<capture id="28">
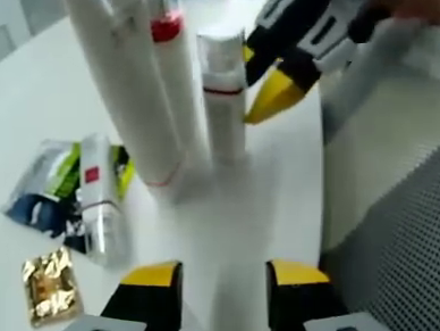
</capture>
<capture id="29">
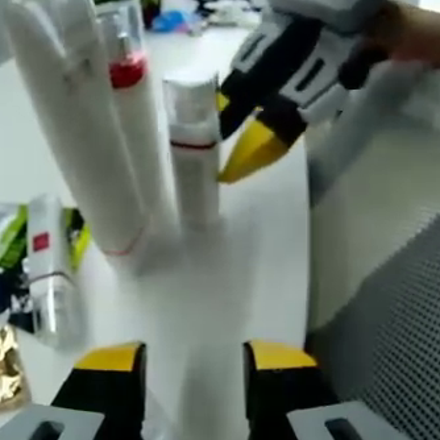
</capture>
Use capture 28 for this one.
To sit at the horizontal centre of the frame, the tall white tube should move right.
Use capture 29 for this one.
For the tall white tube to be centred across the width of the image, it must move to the right.
